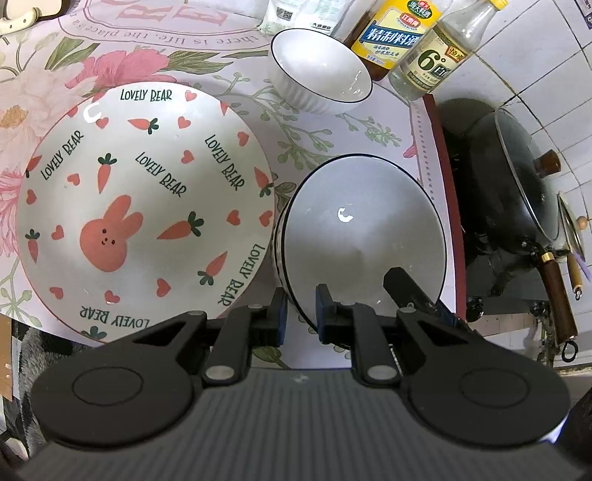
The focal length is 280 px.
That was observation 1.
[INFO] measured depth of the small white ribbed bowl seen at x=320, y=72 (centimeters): 29.7
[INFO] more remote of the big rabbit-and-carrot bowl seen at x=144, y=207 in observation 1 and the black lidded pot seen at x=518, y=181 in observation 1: black lidded pot
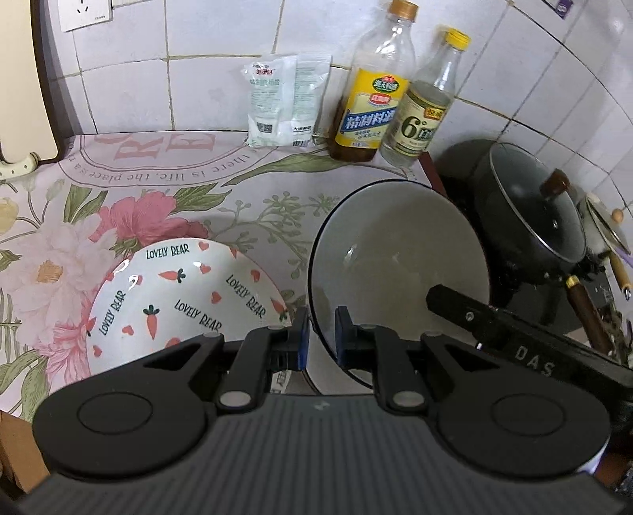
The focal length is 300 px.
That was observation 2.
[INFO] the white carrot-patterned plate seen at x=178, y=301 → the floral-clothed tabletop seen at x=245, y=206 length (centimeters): 15.4
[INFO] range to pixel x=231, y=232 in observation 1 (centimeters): 19.9
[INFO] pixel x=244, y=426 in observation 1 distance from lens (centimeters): 4.3
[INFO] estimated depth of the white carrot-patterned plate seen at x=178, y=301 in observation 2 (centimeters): 26.7
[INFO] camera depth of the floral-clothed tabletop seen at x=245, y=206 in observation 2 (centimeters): 36.9
